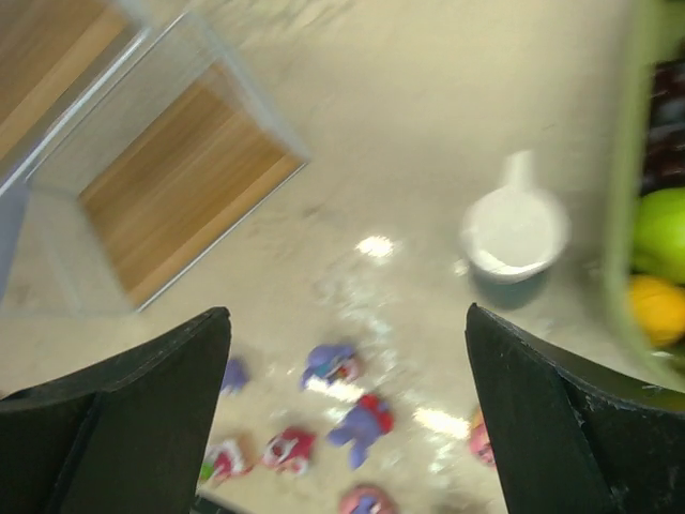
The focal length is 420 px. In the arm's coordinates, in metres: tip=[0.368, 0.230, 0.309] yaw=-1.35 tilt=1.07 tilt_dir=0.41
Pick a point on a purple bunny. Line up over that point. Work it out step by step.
Purple bunny: pixel (369, 420)
Where the gripper would land: (442, 325)
Error right in the picture ≈ -0.065 m
Error up in the picture ≈ -0.088 m
Picture right, in the arm's axes = (cos(yaw), sin(yaw)) = (cos(-1.35), sin(-1.35)) = (0.219, -0.976)
Picture up, in the arm's axes = (-sin(yaw), cos(yaw)) = (0.976, 0.219)
Move = error right × picture right + error up × picture up = -0.065 × (0.219, -0.976) + (-0.088) × (0.976, 0.219) = (-0.100, 0.044) m
New position = tip + move = (0.368, 0.230) + (-0.100, 0.044) = (0.268, 0.274) m
Length of the move = √((-0.100)² + 0.044²) = 0.109 m
Lined up already (within 0.02 m)? 0.109 ≥ 0.02, so no
